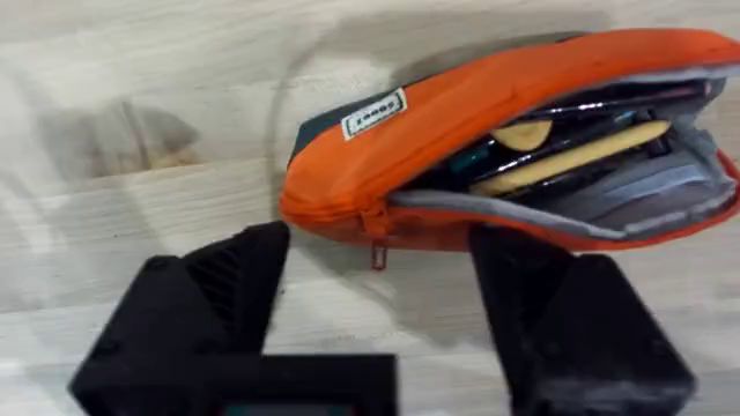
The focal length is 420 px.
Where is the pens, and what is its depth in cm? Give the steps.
Location: (578, 156)
Edges: (479, 192), (669, 124)
Size in pixels = √((669 − 479)² + (192 − 124)²) = 202 px
Real size ≈ 10.6 cm
Distance = focal length × real size ÷ size in pixels = 420 × 10.6 ÷ 202 = 22.0 cm
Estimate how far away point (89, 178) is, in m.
0.285
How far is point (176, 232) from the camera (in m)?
0.291
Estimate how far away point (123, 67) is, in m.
0.266
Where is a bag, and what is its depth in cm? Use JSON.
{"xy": [463, 139], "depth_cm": 16.8}
